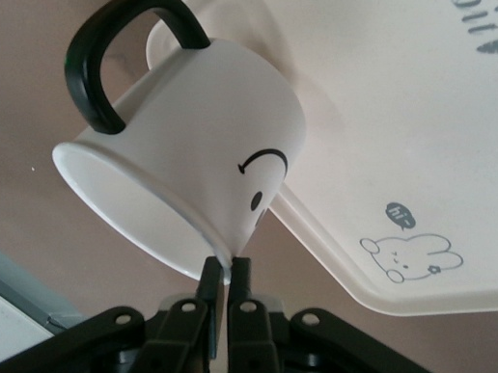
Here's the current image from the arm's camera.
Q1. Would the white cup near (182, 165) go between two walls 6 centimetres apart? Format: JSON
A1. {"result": false}

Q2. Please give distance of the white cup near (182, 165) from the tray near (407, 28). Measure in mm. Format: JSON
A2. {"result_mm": 131}

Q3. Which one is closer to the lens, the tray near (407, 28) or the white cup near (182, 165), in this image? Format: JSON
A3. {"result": "white cup"}

